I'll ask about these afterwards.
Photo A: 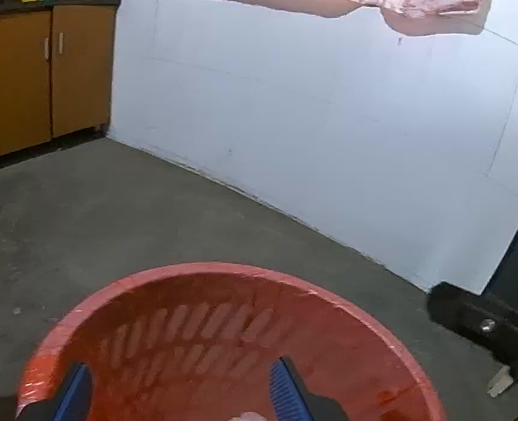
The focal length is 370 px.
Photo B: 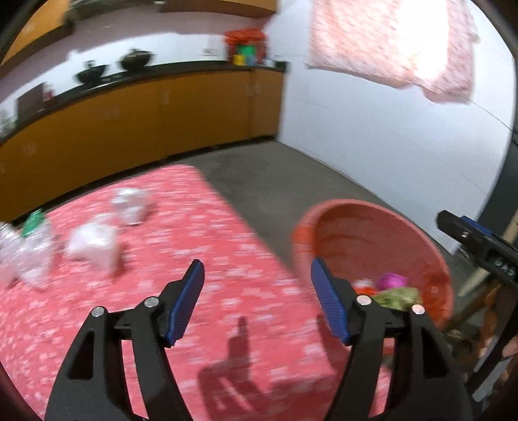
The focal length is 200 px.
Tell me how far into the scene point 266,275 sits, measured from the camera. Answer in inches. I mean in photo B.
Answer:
8.4 inches
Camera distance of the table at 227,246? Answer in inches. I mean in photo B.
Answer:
9.6 inches
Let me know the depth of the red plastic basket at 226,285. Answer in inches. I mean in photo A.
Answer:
12.0 inches
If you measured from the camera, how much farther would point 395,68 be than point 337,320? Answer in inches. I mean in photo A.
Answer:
30.9 inches
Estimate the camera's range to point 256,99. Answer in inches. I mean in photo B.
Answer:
63.0 inches
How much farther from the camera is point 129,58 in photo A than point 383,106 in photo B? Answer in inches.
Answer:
25.2 inches
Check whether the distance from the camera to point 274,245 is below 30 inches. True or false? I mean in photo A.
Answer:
false
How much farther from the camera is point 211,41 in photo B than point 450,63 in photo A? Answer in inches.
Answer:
18.8 inches
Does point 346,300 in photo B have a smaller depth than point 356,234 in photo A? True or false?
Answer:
true
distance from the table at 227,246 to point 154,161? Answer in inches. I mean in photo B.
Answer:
61.2 inches
